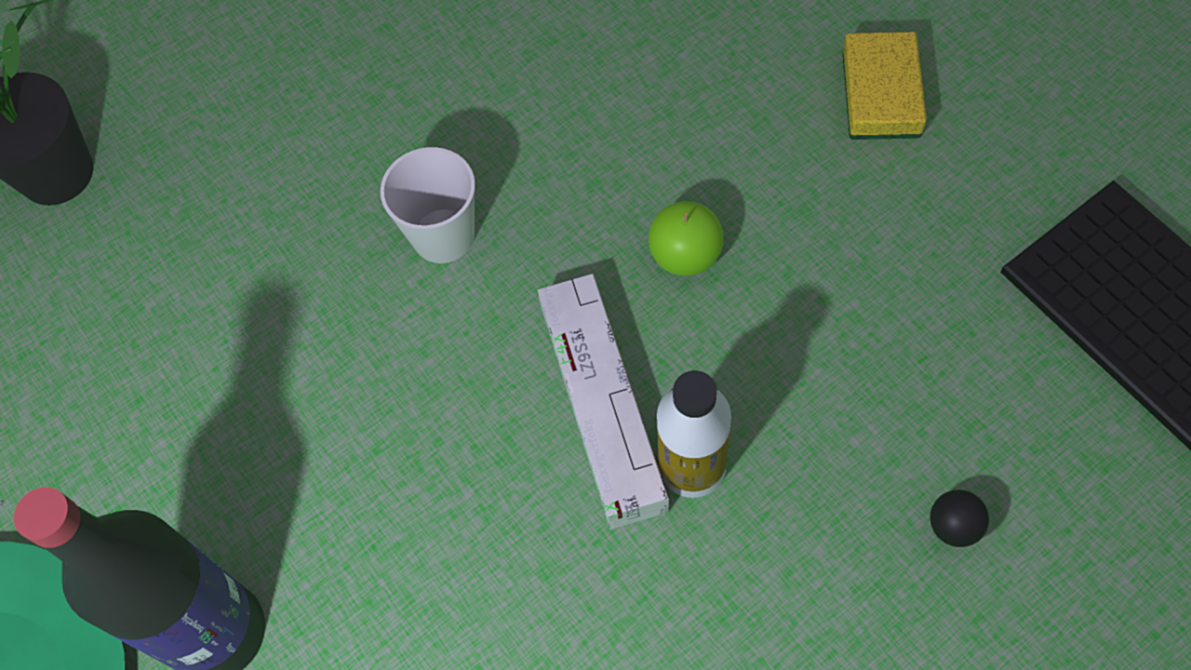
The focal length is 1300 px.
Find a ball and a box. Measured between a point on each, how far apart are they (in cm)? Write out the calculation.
Ball: pixel (959, 518), depth ≈ 94.9 cm
Box: pixel (603, 402), depth ≈ 101.0 cm
Gap in the image plane ≈ 27.3 cm
Depth gap = 101.0 - 94.9 = 6.1 cm
Straight-line distance = √(gap in the image plane² + depth gap²) = √(27.3² + 6.1²) = 28.0 cm
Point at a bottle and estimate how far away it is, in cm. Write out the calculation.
Location: (693, 435)
Edges: (658, 434), (729, 434)
Apparent size = 729 - 658 = 71 px
Actual size ≈ 5.0 cm
Depth = focal length × actual size / apparent size = 1300 × 5.0 / 71 = 91.5 cm
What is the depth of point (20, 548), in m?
0.999
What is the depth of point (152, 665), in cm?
97.8
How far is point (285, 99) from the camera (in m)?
1.194
